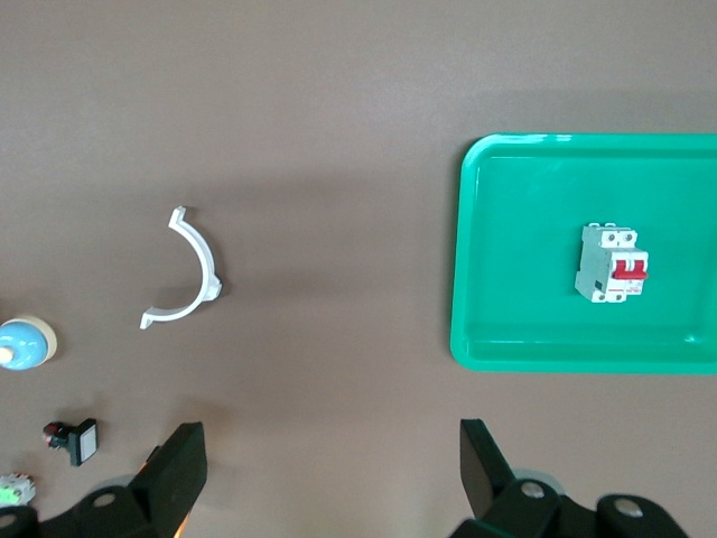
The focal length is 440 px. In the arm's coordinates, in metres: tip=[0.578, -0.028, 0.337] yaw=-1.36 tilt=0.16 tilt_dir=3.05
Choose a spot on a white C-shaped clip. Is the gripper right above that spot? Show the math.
White C-shaped clip: pixel (210, 288)
Where the gripper would land: (362, 243)
Gap right in the image ≈ -0.173 m
Gap up in the image ≈ -0.048 m
Image right, in the arm's axes = (cos(yaw), sin(yaw)) = (cos(-1.36), sin(-1.36)) = (0.209, -0.978)
Image up, in the arm's axes = (-sin(yaw), cos(yaw)) = (0.978, 0.209)
Move = gap right * image right + gap up * image up = -0.173 * (0.209, -0.978) + (-0.048) * (0.978, 0.209) = (-0.083, 0.159) m
Target = tip + move = (0.578, -0.028) + (-0.083, 0.159) = (0.495, 0.131) m
Distance to move = sqrt((-0.083)^2 + 0.159^2) = 0.179 m
Lined up (within 0.02 m)? 0.179 >= 0.02, so no
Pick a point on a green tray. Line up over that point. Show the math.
Green tray: pixel (531, 187)
Where the gripper would land: (362, 243)
Gap right in the image ≈ 0.183 m
Gap up in the image ≈ 0.061 m
Image right, in the arm's axes = (cos(yaw), sin(yaw)) = (cos(-1.36), sin(-1.36)) = (0.209, -0.978)
Image up, in the arm's axes = (-sin(yaw), cos(yaw)) = (0.978, 0.209)
Move = gap right * image right + gap up * image up = 0.183 * (0.209, -0.978) + 0.061 * (0.978, 0.209) = (0.098, -0.166) m
Target = tip + move = (0.578, -0.028) + (0.098, -0.166) = (0.676, -0.194) m
Distance to move = sqrt(0.098^2 + (-0.166)^2) = 0.193 m
Already lined up (within 0.02 m)? 0.193 >= 0.02, so no
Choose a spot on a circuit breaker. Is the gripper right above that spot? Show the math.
Circuit breaker: pixel (613, 266)
Where the gripper would land: (362, 243)
Gap right in the image ≈ 0.247 m
Gap up in the image ≈ -0.009 m
Image right, in the arm's axes = (cos(yaw), sin(yaw)) = (cos(-1.36), sin(-1.36)) = (0.209, -0.978)
Image up, in the arm's axes = (-sin(yaw), cos(yaw)) = (0.978, 0.209)
Move = gap right * image right + gap up * image up = 0.247 * (0.209, -0.978) + (-0.009) * (0.978, 0.209) = (0.043, -0.243) m
Target = tip + move = (0.578, -0.028) + (0.043, -0.243) = (0.621, -0.271) m
Distance to move = sqrt(0.043^2 + (-0.243)^2) = 0.247 m
Lined up (within 0.02 m)? 0.247 >= 0.02, so no
